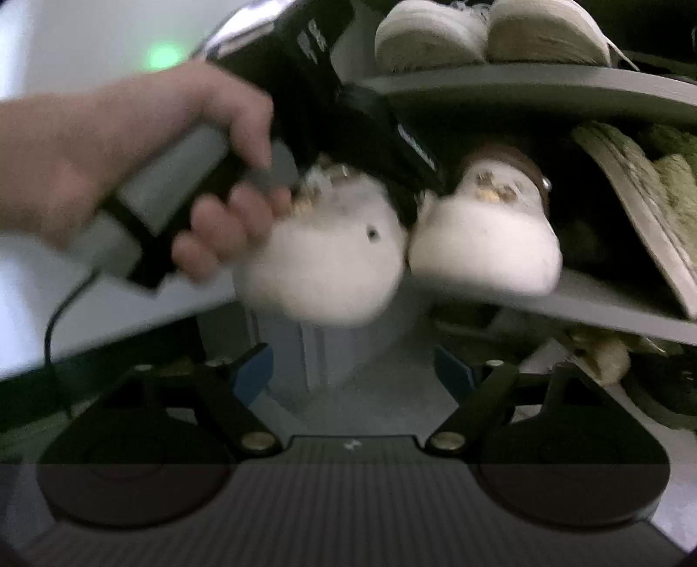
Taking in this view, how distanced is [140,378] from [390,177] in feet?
0.481

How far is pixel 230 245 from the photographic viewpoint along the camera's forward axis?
0.424 feet

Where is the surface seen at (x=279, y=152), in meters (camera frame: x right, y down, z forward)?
(-0.035, -0.060, 0.139)

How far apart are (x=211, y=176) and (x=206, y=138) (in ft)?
0.053

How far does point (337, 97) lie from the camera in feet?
0.406

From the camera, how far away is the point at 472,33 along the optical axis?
0.183 meters

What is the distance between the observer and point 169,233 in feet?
0.378

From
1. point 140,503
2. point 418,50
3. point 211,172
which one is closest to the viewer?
point 140,503

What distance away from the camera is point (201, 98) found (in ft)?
0.305

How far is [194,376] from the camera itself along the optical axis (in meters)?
0.081

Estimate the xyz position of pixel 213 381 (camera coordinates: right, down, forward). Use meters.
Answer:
(-0.039, 0.027, 0.079)

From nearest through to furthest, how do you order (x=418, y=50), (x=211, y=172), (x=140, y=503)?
(x=140, y=503) → (x=211, y=172) → (x=418, y=50)

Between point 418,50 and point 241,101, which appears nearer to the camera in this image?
point 241,101

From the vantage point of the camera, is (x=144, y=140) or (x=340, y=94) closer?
(x=144, y=140)

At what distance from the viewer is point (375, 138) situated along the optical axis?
0.140 meters

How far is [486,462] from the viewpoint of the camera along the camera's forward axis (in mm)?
49

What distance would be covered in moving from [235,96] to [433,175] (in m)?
0.114

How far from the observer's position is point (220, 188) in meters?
0.125

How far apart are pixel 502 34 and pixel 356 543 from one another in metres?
0.277

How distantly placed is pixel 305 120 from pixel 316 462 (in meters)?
0.132

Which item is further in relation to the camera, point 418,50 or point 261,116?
point 418,50

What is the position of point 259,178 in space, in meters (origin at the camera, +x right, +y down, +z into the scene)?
(-0.043, -0.047, 0.137)

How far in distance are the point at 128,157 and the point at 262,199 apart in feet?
0.212
